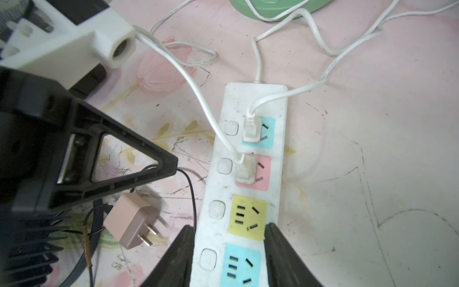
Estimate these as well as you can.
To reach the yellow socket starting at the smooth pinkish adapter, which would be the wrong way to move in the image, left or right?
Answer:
left
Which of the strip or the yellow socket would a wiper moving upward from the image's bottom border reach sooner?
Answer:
the yellow socket
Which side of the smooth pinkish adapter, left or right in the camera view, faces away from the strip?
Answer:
left
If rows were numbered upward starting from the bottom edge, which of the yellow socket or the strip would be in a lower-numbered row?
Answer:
the yellow socket
